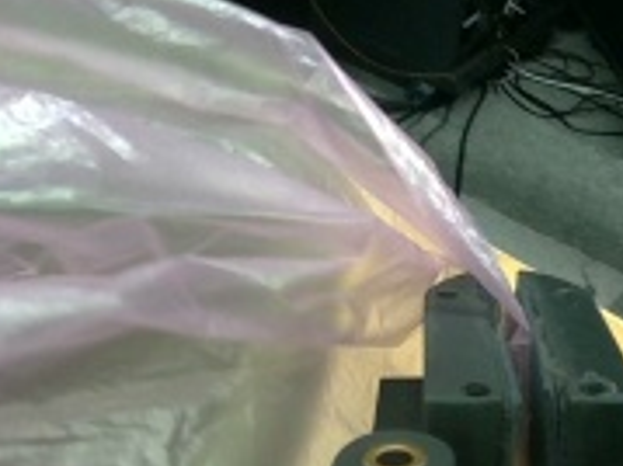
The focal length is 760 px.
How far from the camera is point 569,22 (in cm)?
199.0

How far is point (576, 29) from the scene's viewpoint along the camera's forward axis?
2.00 m

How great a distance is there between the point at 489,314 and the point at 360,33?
1554mm

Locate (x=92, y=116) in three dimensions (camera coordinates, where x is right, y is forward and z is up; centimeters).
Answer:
(-4.5, 17.1, 2.4)

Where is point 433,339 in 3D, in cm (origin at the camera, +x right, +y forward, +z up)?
(1.5, 8.9, -1.3)

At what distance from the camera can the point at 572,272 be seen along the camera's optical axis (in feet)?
4.39

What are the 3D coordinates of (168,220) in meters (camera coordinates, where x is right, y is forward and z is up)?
(-0.029, 0.165, 0.002)

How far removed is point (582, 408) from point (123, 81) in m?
0.13

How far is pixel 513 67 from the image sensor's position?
181.2 centimetres

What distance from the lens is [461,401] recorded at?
0.245 feet

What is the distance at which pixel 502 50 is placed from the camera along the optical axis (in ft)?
5.77

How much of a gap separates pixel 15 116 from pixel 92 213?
0.03m

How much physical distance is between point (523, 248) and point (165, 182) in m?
1.29

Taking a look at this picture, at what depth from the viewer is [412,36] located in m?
1.57

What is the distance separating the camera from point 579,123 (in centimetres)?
170.8

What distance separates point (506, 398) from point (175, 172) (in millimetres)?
106

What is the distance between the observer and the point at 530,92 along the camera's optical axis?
1.80 metres

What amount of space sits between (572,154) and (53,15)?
5.173ft
